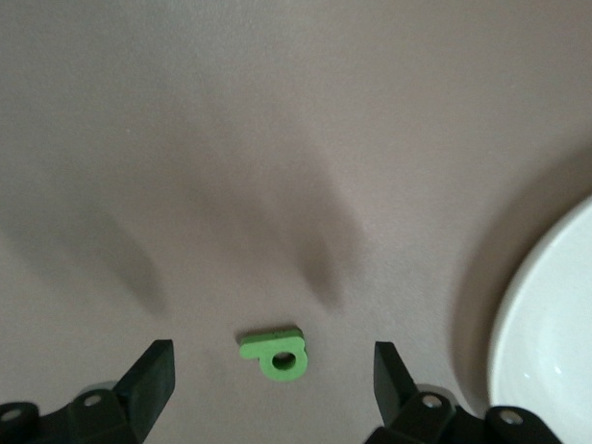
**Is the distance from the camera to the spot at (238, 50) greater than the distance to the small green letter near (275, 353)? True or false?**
false

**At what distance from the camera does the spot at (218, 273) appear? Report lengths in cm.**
Looks like 17.3 cm.

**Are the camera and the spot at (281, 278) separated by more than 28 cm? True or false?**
false

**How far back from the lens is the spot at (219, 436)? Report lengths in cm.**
19.1 cm from the camera.

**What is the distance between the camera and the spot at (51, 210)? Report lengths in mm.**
162 mm.

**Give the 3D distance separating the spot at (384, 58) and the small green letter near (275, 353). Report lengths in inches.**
About 5.6 in, straight-line.

